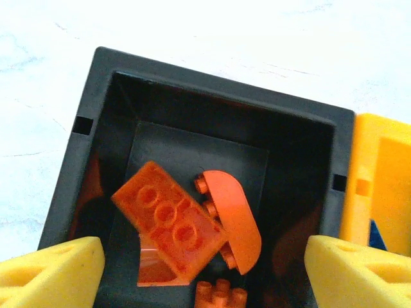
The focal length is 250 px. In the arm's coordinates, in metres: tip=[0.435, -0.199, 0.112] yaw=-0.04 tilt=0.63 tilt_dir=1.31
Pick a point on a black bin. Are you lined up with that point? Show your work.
Black bin: pixel (212, 90)
Going straight down, the gripper lands at: (191, 233)
Error right in the picture ≈ 0.004 m
Error up in the picture ≈ 0.065 m
Picture right, in the arm's axes = (cos(yaw), sin(yaw)) = (cos(-0.04), sin(-0.04)) = (0.999, -0.040)
Picture up, in the arm's axes = (-sin(yaw), cos(yaw)) = (0.040, 0.999)
Move = error right × picture right + error up × picture up = 0.004 × (0.999, -0.040) + 0.065 × (0.040, 0.999) = (0.007, 0.065) m
Goal = tip + move = (0.435, -0.199) + (0.007, 0.065) = (0.442, -0.134) m
Length of the move = √(0.007² + 0.065²) = 0.065 m
Lined up (within 0.02 m)? 0.065 ≥ 0.02, so no
